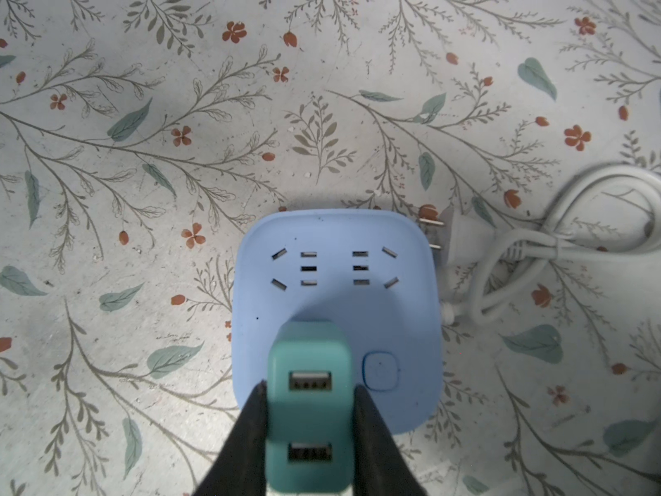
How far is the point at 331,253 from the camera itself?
135 millimetres

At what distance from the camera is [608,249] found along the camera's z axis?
0.178 meters

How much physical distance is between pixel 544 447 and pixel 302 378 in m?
0.155

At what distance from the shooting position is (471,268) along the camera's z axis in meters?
0.171

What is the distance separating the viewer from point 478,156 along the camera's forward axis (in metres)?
0.183

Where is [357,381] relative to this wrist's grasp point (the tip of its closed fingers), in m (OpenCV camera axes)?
(0.019, 0.007, 0.032)

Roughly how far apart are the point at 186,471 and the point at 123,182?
15.9 centimetres

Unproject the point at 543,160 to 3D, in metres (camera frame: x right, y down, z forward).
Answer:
(0.133, -0.052, 0.185)

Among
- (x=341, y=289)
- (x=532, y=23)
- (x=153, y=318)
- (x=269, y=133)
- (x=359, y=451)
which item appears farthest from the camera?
(x=532, y=23)

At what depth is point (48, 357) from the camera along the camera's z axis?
0.146 m

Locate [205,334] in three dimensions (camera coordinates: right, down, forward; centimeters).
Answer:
(-7.2, 4.6, 15.4)

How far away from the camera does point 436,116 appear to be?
0.185 meters

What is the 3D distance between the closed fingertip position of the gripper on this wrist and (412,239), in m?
0.083

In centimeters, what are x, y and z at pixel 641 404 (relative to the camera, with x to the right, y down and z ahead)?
(16.7, 7.8, 16.5)

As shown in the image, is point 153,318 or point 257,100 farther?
point 257,100

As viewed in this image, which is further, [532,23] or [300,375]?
[532,23]

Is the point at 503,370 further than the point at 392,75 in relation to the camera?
No

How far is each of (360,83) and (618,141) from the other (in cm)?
16.8

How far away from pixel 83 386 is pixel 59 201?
10.5cm

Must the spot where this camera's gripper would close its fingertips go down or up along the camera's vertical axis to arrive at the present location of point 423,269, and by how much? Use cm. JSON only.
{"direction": "up", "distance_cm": 3.9}

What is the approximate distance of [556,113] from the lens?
7.51 inches

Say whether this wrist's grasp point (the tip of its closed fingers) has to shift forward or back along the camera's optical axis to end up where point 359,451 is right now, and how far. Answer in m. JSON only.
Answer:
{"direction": "back", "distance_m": 0.018}

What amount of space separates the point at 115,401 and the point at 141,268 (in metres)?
0.068

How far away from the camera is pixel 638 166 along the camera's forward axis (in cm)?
18.8

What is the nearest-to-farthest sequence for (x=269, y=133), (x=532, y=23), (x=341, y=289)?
1. (x=341, y=289)
2. (x=269, y=133)
3. (x=532, y=23)

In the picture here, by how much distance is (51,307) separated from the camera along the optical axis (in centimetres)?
15.0

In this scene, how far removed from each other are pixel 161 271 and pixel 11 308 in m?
0.087
